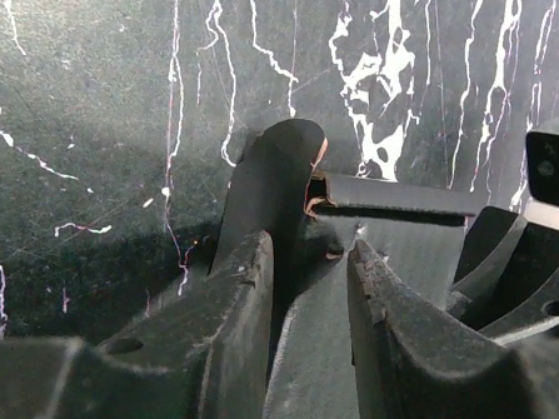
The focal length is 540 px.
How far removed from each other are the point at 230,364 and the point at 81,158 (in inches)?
2.64

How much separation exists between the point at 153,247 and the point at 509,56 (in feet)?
0.711

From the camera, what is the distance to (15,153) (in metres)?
0.111

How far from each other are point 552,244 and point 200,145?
0.187m

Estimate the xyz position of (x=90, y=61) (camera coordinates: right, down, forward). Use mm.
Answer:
(-40, -31, 116)

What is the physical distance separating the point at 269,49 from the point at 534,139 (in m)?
0.180

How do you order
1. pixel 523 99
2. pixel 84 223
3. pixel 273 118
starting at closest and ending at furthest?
1. pixel 84 223
2. pixel 273 118
3. pixel 523 99

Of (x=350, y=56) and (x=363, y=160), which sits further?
(x=363, y=160)

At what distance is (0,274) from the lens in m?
0.115

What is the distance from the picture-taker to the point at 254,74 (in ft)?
0.489

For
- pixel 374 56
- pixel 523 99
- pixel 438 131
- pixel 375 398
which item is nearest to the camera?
pixel 375 398

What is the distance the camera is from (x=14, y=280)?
118 mm

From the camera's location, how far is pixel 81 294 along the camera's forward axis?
13.0 centimetres

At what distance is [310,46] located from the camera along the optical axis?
162 millimetres

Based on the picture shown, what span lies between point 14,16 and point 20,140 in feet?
0.078

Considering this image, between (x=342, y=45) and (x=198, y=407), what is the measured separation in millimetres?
140

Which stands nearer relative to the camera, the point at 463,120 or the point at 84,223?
the point at 84,223

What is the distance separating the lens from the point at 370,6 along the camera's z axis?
0.177m

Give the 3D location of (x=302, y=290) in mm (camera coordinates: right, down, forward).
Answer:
(7, 22, 152)

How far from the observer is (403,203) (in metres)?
0.168

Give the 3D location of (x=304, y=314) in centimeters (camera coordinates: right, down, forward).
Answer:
(0.8, 3.0, 15.6)

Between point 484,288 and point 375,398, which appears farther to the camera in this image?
point 484,288

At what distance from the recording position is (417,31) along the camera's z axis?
20.1cm
